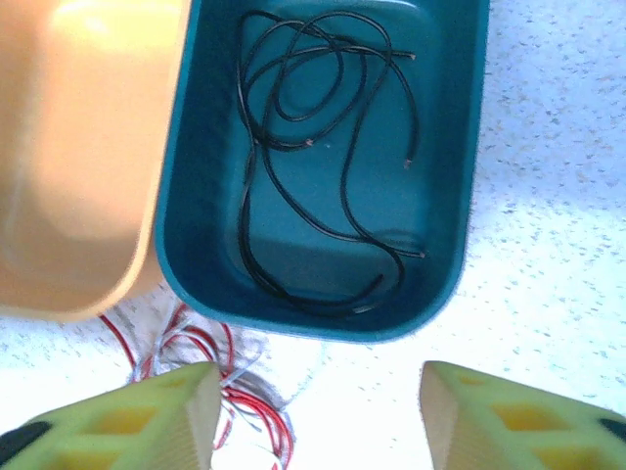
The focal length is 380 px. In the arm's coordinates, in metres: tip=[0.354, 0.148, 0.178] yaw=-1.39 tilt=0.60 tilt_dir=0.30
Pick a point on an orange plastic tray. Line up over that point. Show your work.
Orange plastic tray: at (90, 68)
Going straight down, the gripper lands at: (336, 335)
Gap right in the picture ≈ -0.186 m
Gap up in the picture ≈ 0.194 m
Picture right, in the arm's axes = (cos(yaw), sin(yaw)) = (cos(-1.39), sin(-1.39)) = (0.180, -0.984)
Picture up, in the arm's axes = (-sin(yaw), cos(yaw)) = (0.984, 0.180)
Move = gap right × picture right + gap up × picture up = -0.186 × (0.180, -0.984) + 0.194 × (0.984, 0.180) = (0.157, 0.218) m
New position = tip + move = (0.354, 0.148) + (0.157, 0.218) = (0.511, 0.366) m
Distance to move = √(0.157² + 0.218²) = 0.269 m
Lined up already (within 0.02 m)? 0.269 ≥ 0.02, so no
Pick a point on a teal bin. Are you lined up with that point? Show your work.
Teal bin: at (414, 208)
Going straight down, the gripper lands at: (336, 335)
Gap right in the picture ≈ 0.052 m
Gap up in the picture ≈ 0.076 m
Picture right, in the arm's axes = (cos(yaw), sin(yaw)) = (cos(-1.39), sin(-1.39)) = (0.180, -0.984)
Picture up, in the arm's axes = (-sin(yaw), cos(yaw)) = (0.984, 0.180)
Move = gap right × picture right + gap up × picture up = 0.052 × (0.180, -0.984) + 0.076 × (0.984, 0.180) = (0.084, -0.037) m
New position = tip + move = (0.354, 0.148) + (0.084, -0.037) = (0.438, 0.111) m
Distance to move = √(0.084² + (-0.037)²) = 0.092 m
Lined up (within 0.02 m)? 0.092 ≥ 0.02, so no
